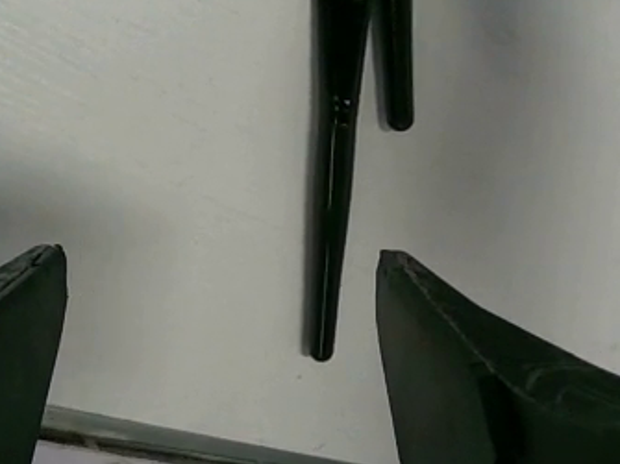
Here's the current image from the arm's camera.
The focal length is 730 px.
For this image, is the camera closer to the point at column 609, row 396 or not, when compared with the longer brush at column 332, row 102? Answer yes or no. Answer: yes
